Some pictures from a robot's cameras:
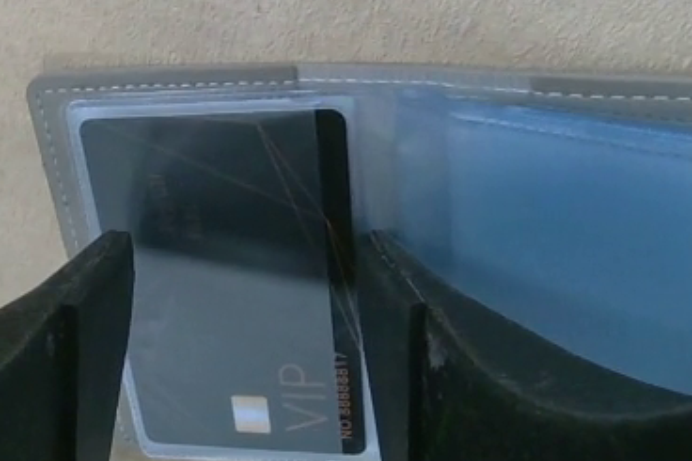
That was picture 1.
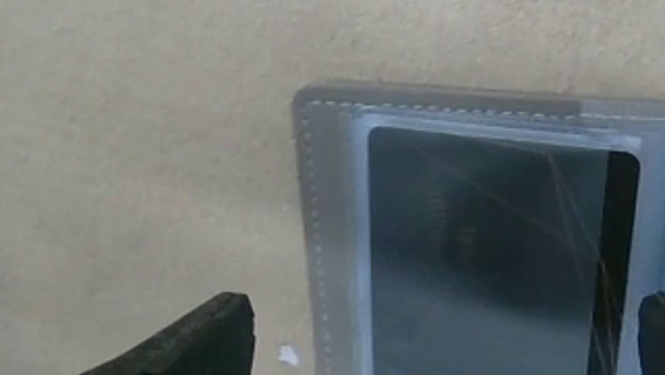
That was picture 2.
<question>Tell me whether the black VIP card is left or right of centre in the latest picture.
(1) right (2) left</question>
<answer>(1)</answer>
